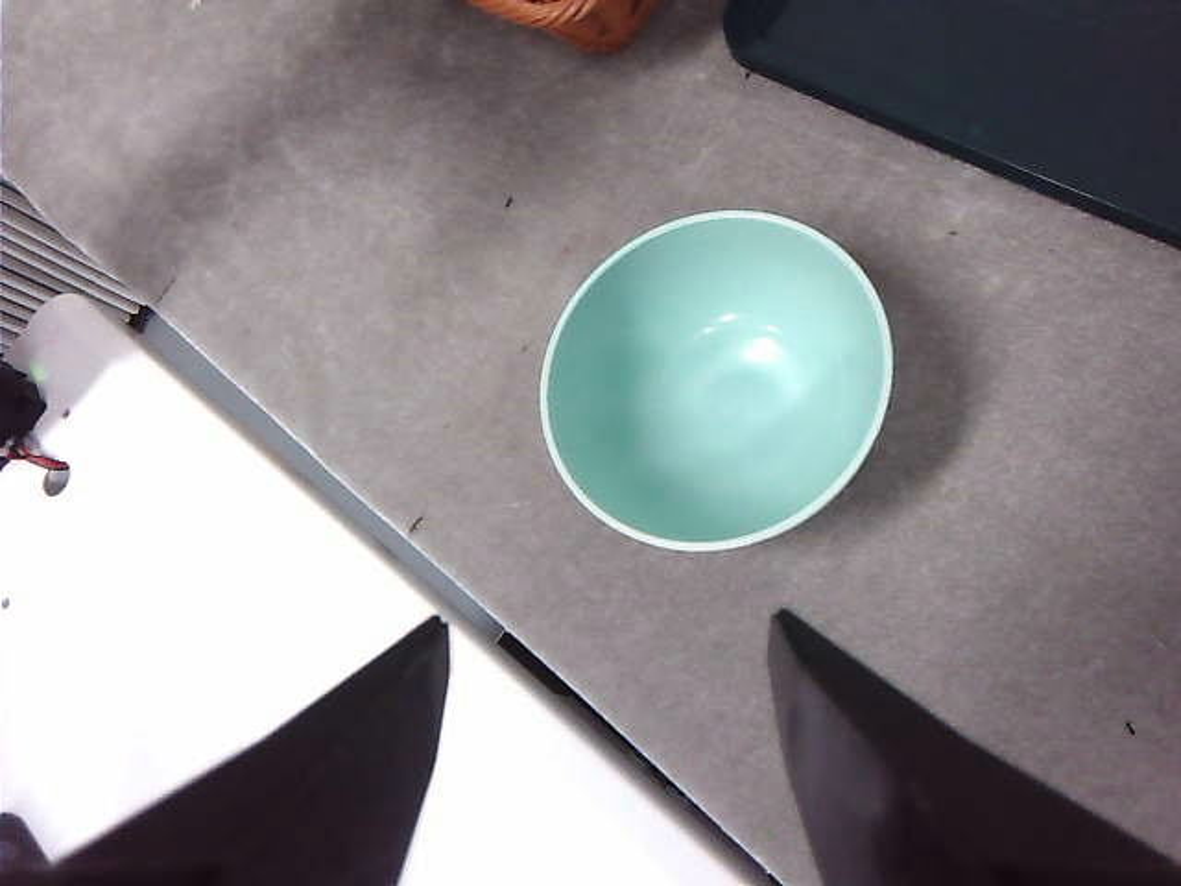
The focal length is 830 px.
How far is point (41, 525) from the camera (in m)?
0.442
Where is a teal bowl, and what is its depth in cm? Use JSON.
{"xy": [720, 364], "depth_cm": 33.4}
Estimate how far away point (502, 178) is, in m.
0.400
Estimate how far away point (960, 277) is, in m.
0.313
